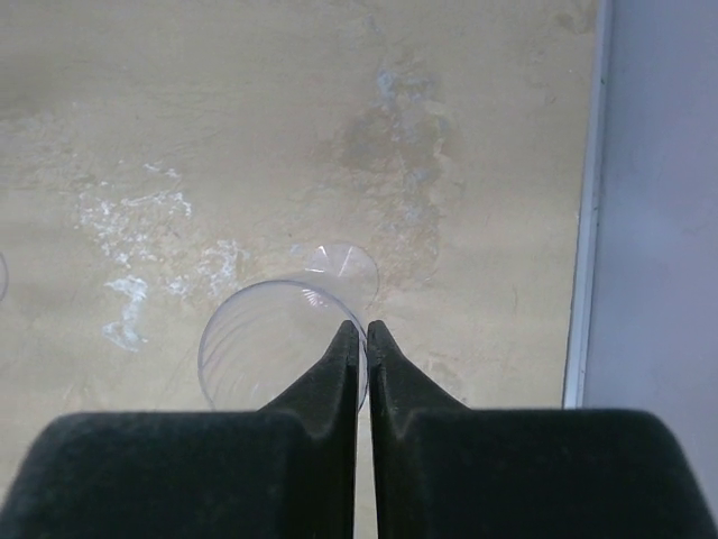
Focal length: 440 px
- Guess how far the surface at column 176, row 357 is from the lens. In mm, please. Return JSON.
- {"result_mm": 350}
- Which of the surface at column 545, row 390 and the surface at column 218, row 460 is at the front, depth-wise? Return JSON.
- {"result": "surface at column 218, row 460"}
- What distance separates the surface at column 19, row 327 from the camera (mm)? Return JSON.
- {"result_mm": 349}
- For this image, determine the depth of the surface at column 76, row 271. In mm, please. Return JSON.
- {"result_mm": 344}
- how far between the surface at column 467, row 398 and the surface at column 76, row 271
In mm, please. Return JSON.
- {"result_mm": 325}
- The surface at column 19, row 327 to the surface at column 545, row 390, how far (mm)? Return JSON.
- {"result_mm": 424}
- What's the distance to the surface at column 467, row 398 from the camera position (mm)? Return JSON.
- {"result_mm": 350}
